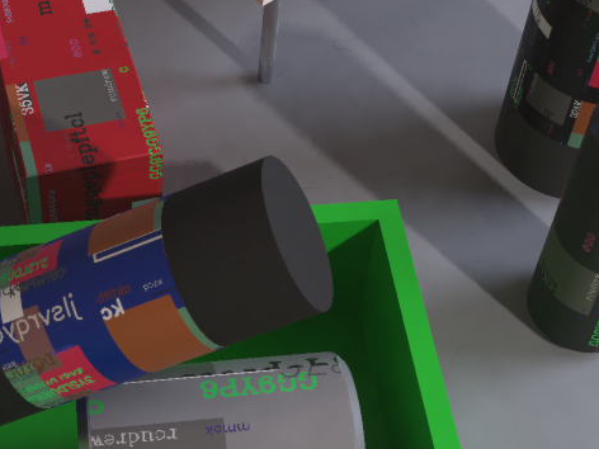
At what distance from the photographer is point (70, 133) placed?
2.003 ft

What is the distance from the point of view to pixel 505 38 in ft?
2.563

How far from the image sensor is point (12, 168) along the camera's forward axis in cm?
68.0

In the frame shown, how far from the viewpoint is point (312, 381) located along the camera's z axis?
1.772 ft

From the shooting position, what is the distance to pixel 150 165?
2.014ft

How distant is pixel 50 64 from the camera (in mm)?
636

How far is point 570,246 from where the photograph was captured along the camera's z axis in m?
0.602

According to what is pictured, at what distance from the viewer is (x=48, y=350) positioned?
1.609 ft

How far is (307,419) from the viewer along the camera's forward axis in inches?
20.84
